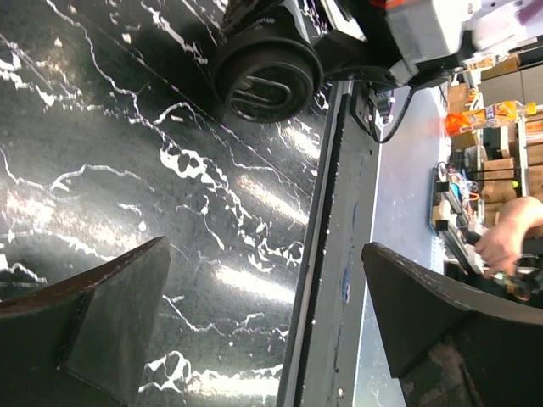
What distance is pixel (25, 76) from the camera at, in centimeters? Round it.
That's 19 cm.
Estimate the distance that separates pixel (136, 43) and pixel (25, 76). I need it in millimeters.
Looks like 82 mm.
